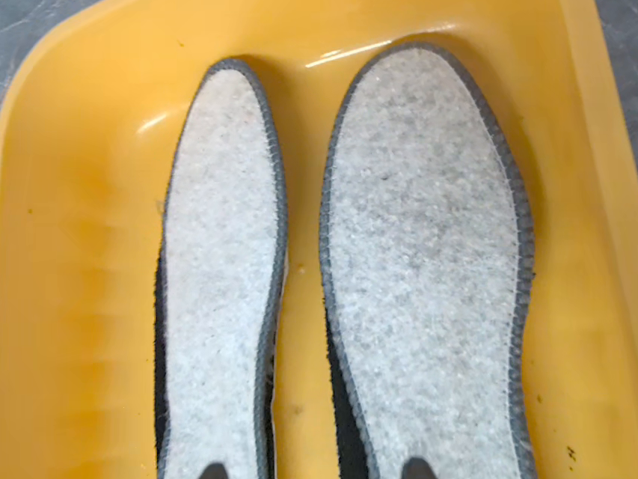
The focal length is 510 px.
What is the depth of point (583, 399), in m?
0.17
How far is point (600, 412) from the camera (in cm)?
16.9
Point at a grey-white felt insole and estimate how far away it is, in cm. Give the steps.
Pixel: (423, 203)
Opposite edges: (344, 372), (520, 352)
Size in pixels = √((520 - 344)² + (372 - 352)²) = 177 px
Actual size ≈ 6.3 cm
Depth = focal length · actual size / size in pixels = 510 · 6.3 / 177 = 18.2 cm
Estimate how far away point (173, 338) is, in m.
0.23
